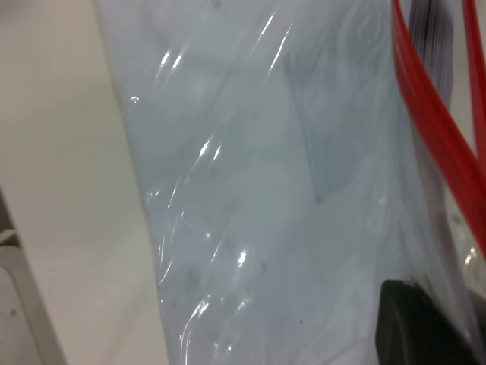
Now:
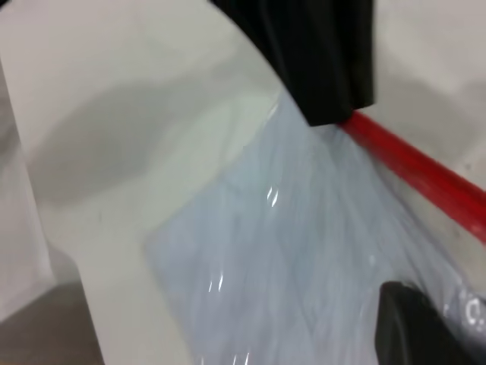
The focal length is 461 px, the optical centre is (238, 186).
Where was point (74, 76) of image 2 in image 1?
out of view
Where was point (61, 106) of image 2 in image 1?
out of view
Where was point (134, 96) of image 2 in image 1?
out of view
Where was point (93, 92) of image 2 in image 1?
out of view
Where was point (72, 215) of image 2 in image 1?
out of view
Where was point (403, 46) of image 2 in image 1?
out of view
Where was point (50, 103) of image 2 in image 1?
out of view
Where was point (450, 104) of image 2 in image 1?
out of view
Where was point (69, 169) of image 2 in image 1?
out of view
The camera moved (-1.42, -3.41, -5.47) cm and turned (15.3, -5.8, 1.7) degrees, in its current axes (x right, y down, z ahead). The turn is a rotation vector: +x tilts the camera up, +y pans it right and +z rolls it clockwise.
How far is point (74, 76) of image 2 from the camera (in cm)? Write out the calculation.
Match in image 1: out of view, so can't triangulate
Depth ≈ 54.1 cm
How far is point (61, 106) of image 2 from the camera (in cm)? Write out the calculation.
Match in image 1: out of view, so can't triangulate
Depth ≈ 52.7 cm
